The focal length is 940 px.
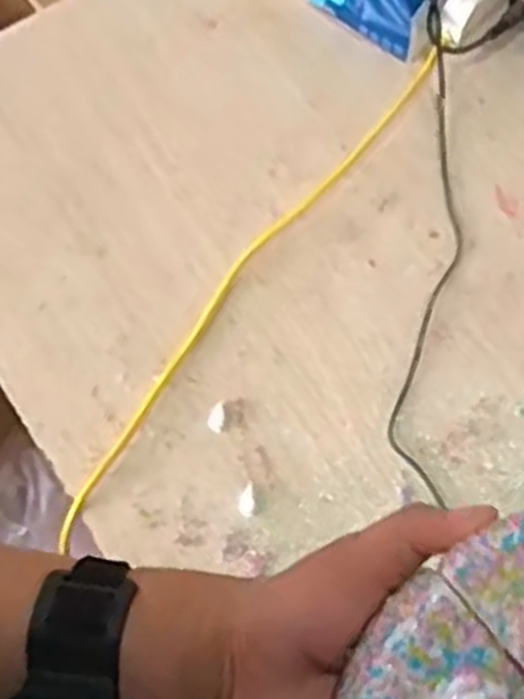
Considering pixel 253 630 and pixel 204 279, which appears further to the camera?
pixel 204 279

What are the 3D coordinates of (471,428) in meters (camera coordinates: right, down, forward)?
(0.180, 0.067, 0.800)

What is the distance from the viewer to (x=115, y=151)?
0.901 meters

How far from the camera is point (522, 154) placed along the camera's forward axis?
0.886 m

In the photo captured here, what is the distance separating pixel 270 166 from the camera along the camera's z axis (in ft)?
2.964

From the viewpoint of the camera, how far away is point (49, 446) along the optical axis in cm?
82.2

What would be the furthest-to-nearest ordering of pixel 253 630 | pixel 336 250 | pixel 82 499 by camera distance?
1. pixel 336 250
2. pixel 82 499
3. pixel 253 630

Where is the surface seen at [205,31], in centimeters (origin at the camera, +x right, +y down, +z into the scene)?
(-4.9, -29.3, 95.7)

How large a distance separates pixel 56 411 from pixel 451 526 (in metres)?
0.554

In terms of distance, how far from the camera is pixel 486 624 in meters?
0.305

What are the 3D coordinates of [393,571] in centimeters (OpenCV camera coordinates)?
(4.8, 8.1, 33.8)

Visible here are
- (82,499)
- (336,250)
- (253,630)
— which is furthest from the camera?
(336,250)

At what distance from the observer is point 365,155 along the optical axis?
89.3 centimetres

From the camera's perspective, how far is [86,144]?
903mm

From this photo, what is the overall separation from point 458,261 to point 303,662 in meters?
0.572

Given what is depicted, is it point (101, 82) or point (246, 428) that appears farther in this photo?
point (101, 82)

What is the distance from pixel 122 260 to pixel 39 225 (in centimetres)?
7.4

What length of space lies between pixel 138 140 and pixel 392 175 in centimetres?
23.1

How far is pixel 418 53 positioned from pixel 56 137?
0.336 metres

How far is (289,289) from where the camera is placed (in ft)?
2.830

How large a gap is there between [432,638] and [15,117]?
74.5cm

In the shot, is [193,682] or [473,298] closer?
[193,682]

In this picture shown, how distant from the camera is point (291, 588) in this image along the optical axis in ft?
1.157
